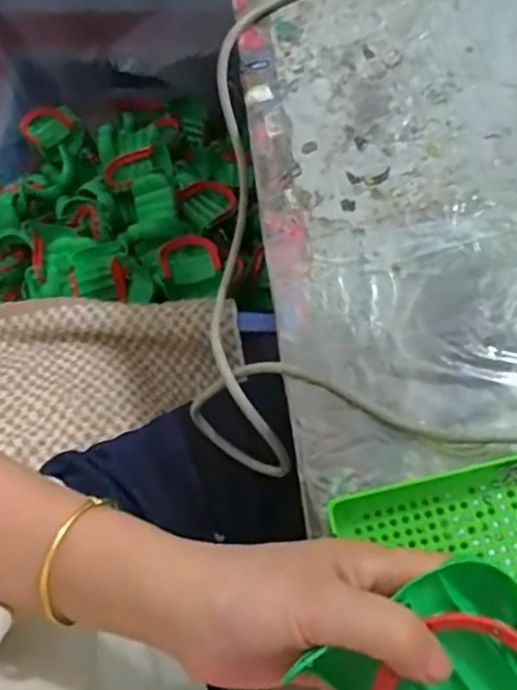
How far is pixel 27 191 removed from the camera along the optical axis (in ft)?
3.486

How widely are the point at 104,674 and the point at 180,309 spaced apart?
41.9 centimetres

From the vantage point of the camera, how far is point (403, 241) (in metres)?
0.426

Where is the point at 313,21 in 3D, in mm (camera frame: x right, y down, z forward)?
(42, -249, 470)

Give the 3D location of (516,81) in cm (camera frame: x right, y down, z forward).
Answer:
(18.8, -19.2, 44.2)

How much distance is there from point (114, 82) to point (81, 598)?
0.990m

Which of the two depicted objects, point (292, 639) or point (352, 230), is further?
point (352, 230)

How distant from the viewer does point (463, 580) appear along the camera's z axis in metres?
0.268

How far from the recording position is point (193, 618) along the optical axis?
26.8 centimetres

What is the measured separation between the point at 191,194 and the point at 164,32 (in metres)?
0.287

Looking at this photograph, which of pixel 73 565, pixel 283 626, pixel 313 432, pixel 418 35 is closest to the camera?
pixel 283 626

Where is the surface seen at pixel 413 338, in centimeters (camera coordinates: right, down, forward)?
(10.1, -0.5, 40.8)

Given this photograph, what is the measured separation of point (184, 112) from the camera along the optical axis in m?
1.108

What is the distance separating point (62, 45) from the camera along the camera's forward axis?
1033 millimetres

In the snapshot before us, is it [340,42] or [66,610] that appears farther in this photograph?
[340,42]

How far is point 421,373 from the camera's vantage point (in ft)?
1.316

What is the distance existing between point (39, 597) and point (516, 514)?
10.11 inches

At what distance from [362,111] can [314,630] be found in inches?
13.78

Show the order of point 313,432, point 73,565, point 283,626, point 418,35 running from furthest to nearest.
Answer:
point 418,35 > point 313,432 > point 73,565 > point 283,626

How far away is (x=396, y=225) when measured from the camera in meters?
0.430

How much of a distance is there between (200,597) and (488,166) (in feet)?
1.112

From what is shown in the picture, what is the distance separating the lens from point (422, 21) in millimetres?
463

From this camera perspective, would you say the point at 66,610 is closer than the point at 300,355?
Yes
